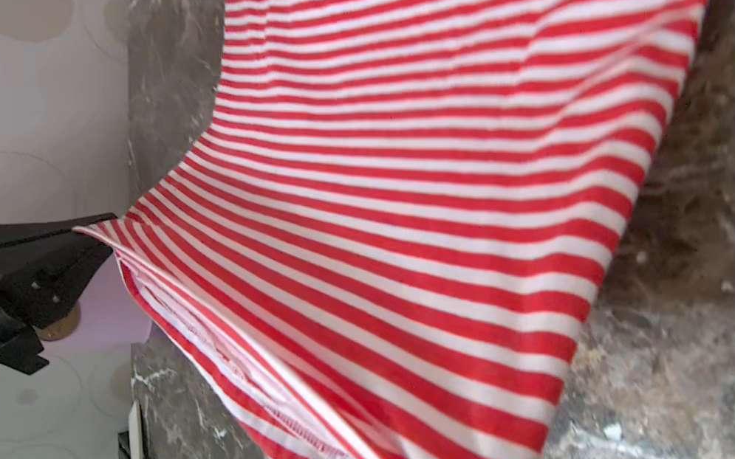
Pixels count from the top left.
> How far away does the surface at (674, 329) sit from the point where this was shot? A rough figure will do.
around 14 centimeters
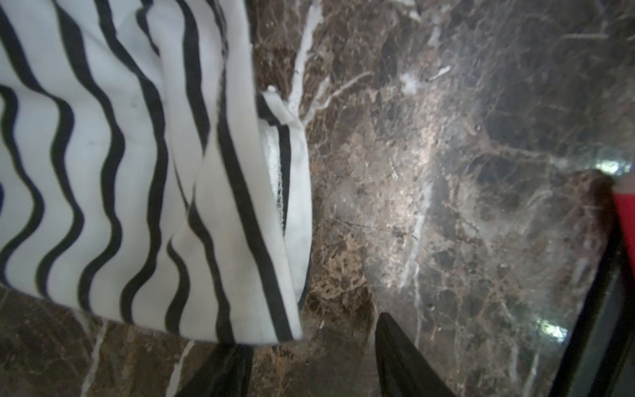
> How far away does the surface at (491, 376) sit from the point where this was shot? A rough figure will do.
around 11 centimeters
